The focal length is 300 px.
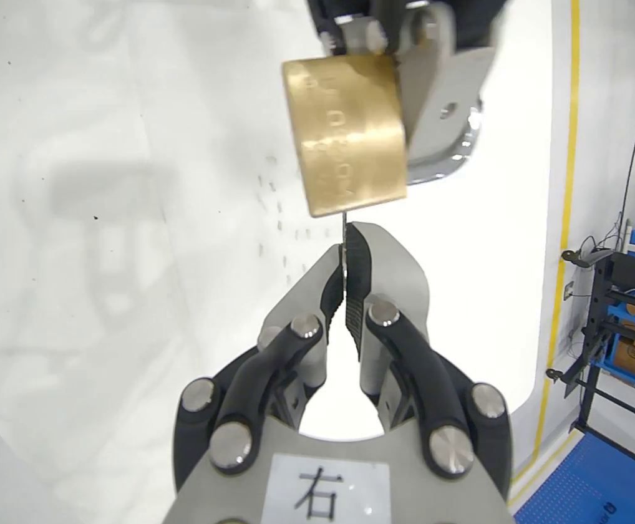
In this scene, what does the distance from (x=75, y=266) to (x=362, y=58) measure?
20.8 centimetres

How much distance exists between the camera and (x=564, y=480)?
7.500 feet

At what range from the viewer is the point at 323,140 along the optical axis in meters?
0.084

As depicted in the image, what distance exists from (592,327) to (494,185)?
2.445 metres

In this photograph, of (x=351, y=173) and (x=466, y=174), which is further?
(x=466, y=174)

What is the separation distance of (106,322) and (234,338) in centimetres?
9.0

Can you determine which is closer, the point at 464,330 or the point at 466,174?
the point at 466,174

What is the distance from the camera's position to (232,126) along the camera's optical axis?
195mm

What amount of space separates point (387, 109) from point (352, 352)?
252mm

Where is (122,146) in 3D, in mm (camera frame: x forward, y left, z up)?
(176, 119, 70)

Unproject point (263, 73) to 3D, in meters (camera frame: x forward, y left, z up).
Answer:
(0.192, 0.036, 0.126)

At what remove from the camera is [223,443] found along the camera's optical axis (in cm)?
6.3

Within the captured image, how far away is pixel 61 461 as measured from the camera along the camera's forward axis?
221 millimetres

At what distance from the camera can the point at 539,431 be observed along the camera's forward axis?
2407mm

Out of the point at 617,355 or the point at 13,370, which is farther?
the point at 617,355

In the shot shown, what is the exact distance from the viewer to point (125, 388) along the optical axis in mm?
222

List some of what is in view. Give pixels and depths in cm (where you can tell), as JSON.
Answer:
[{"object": "key", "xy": [344, 233]}, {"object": "lock", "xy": [347, 135], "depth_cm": 8.5}]

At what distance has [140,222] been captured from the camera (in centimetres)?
19.3
